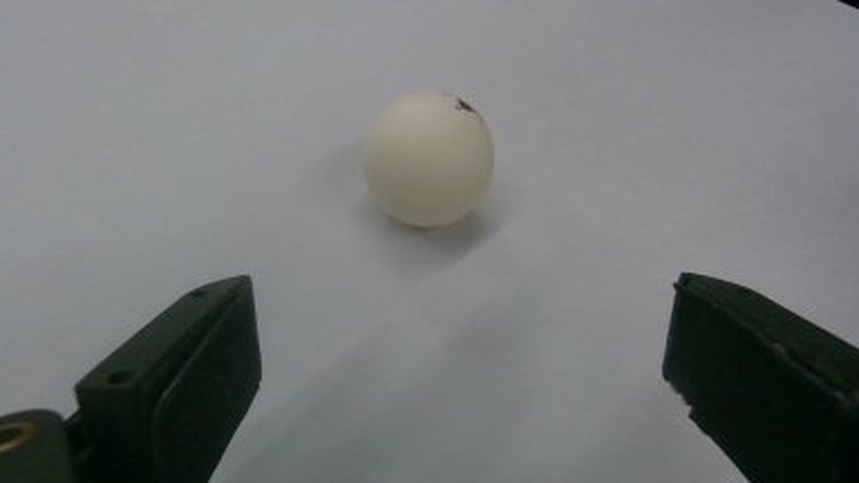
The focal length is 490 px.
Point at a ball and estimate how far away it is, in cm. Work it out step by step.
Pixel: (428, 157)
Opposite edges: (428, 92), (428, 226)
Apparent size = 226 - 92 = 134 px
Actual size: about 3.8 cm
Distance from the camera = focal length * actual size / apparent size = 490 * 3.8 / 134 = 13.9 cm
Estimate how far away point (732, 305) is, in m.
0.071
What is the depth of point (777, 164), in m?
0.195
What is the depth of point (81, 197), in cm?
14.9
